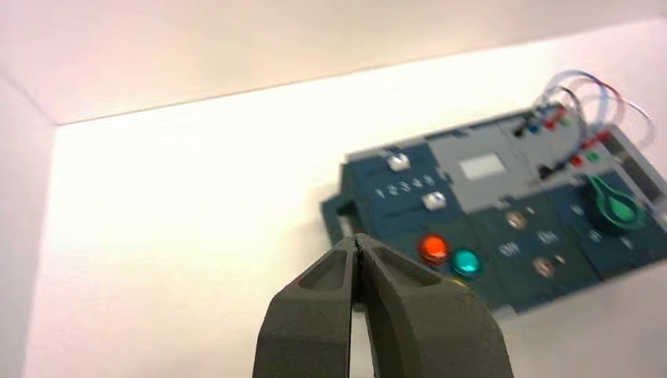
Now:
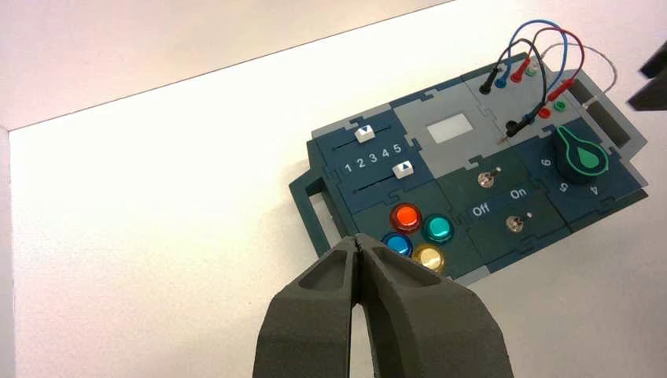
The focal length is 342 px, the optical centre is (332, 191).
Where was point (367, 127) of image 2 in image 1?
[401, 156]
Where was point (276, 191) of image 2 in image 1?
[305, 209]
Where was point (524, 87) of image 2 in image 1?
[557, 134]
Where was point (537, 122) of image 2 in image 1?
[569, 169]
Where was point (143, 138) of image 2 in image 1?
[181, 145]
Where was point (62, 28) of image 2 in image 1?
[127, 37]
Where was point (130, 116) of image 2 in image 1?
[172, 124]
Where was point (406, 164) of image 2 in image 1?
[438, 195]
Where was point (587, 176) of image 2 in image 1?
[620, 228]
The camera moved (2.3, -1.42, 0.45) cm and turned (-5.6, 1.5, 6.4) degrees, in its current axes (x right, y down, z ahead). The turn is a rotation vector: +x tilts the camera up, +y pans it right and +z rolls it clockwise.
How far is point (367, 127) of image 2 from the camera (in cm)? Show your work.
Same point in image 1: (401, 156)
Lens distortion: small
Corrected for the turn = (401, 156) rotated by (5.6, -1.5, -6.4) degrees = (387, 115)
Parallax in x = 387 - 367 = 20 px
Pixels from centre = 387 - 332 = 55 px
Depth = (focal length · move right - pixels from centre · move ahead) / parallax = (342 · 2.3 - 55 · 0.45) / 20 = (786.6 - 24.75) / 20 = 761.85 / 20 = 38.1 cm
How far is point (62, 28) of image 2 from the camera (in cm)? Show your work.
Same point in image 1: (127, 37)
Lens distortion: small
Corrected for the turn = (127, 37) rotated by (5.6, -1.5, -6.4) degrees = (85, 18)
Parallax in x = 85 - 62 = 23 px
Pixels from centre = 85 - 332 = -247 px
Depth = (focal length · move right - pixels from centre · move ahead) / parallax = (342 · 2.3 - (-247) · 0.45) / 23 = (786.6 - (-111.15)) / 23 = 897.75 / 23 = 39.0 cm
